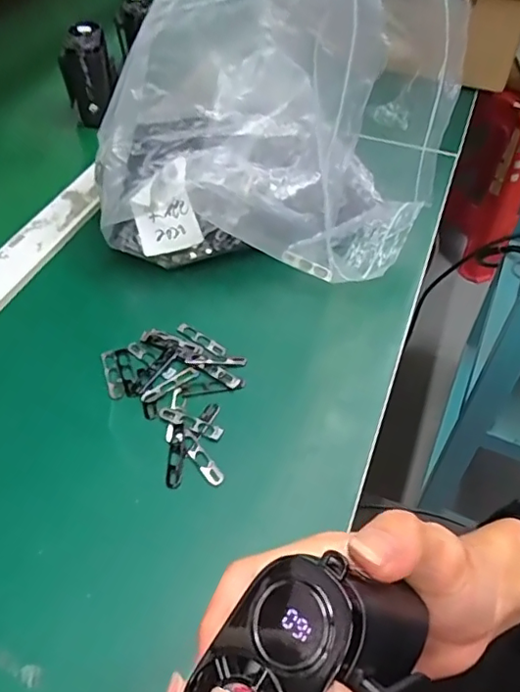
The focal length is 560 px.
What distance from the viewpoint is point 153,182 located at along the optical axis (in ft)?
1.36

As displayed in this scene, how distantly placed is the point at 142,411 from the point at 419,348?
1.06m

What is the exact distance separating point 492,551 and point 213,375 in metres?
0.21

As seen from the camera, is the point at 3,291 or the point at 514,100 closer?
the point at 3,291

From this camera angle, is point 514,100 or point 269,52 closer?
point 269,52

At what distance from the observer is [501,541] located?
25.4cm

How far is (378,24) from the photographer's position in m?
0.30

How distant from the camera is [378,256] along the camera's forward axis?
0.44 m

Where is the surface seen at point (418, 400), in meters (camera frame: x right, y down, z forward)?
(0.388, 0.134, 1.347)

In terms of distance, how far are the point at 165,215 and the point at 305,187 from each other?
113mm

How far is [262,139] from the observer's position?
39.6 cm

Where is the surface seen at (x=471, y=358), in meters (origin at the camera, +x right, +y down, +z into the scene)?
(0.468, 0.028, 1.216)

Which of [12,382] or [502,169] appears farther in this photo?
[502,169]

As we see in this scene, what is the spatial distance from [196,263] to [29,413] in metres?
0.17

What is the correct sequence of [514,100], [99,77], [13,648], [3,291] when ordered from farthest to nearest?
[514,100]
[99,77]
[3,291]
[13,648]

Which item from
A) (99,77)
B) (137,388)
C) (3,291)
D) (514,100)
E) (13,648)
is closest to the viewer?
(13,648)

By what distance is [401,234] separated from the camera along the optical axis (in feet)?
1.45

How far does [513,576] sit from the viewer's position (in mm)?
246

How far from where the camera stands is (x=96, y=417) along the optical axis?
0.37 meters

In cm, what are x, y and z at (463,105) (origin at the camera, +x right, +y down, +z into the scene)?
(25.8, -30.5, 70.9)

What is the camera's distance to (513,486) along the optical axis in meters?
0.77

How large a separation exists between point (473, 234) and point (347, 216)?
3.986ft

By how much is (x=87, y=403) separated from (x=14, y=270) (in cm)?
15.4
